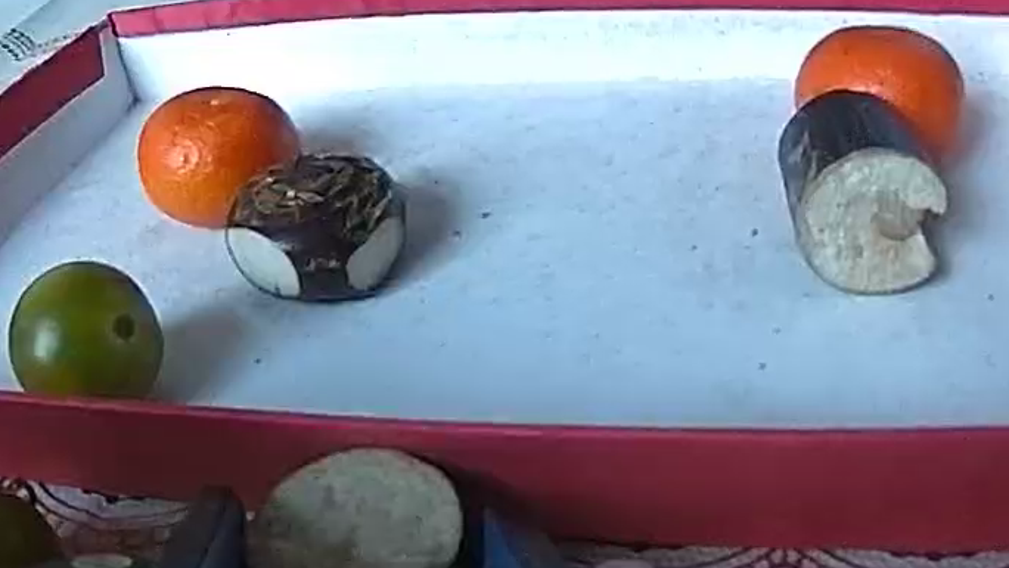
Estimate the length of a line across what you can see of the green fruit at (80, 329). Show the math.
Actual span ≈ 3.3 cm
Opposite edges: (8, 329), (160, 329)
Apparent span = 160 - 8 = 152 px
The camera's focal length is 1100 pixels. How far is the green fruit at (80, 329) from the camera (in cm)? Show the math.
Distance = focal length · actual span / apparent span = 1100 · 3.3 / 152 = 23.9 cm
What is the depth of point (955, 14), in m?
0.281
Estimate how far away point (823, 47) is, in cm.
25.0
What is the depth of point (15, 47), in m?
0.482
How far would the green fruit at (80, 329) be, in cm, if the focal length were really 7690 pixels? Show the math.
Distance = focal length · actual span / apparent span = 7690 · 3.3 / 152 = 167.0 cm
